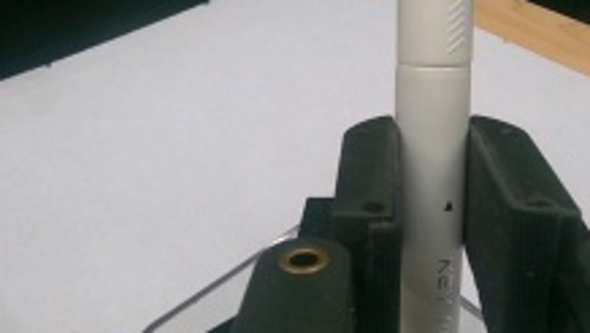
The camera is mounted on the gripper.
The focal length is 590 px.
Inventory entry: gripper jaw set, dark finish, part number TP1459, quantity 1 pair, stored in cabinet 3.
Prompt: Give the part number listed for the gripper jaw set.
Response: TP1459

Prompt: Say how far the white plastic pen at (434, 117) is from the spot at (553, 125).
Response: 28.3 cm.

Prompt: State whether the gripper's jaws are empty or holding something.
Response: Holding something

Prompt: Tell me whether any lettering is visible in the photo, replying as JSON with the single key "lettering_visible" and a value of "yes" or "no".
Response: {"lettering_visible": "yes"}

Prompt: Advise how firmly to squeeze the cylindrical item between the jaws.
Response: Gently but securely, without crushing it

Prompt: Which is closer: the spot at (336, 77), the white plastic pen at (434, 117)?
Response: The white plastic pen at (434, 117).

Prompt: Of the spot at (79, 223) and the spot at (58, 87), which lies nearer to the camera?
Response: The spot at (79, 223).

